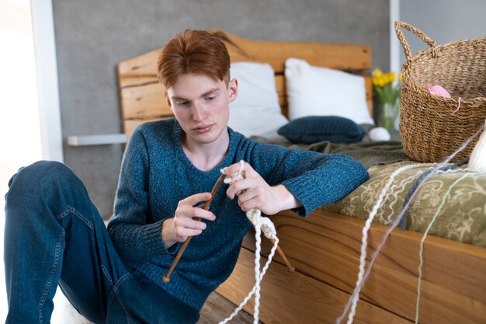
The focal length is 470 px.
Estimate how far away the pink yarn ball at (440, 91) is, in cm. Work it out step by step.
Edges: (426, 88), (450, 94)
True size: about 6.8 cm
Size in the image = sqrt((450 - 426)^2 + (94 - 88)^2) = 25 px
Distance = focal length * true size / size in the image = 470 * 6.8 / 25 = 127.8 cm
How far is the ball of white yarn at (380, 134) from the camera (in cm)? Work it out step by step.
Edges: (368, 134), (390, 134)
True size: about 10.3 cm
Size in the image = 390 - 368 = 22 px
Distance = focal length * true size / size in the image = 470 * 10.3 / 22 = 220.0 cm
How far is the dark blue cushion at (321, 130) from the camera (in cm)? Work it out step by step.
Edges: (277, 132), (364, 130)
True size: about 36.3 cm
Size in the image = sqrt((364 - 277)^2 + (132 - 130)^2) = 87 px
Distance = focal length * true size / size in the image = 470 * 36.3 / 87 = 196.1 cm
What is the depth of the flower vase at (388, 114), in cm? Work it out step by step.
Edges: (397, 98), (394, 128)
True size: about 20.4 cm
Size in the image = sqrt((397 - 394)^2 + (128 - 98)^2) = 30 px
Distance = focal length * true size / size in the image = 470 * 20.4 / 30 = 319.6 cm
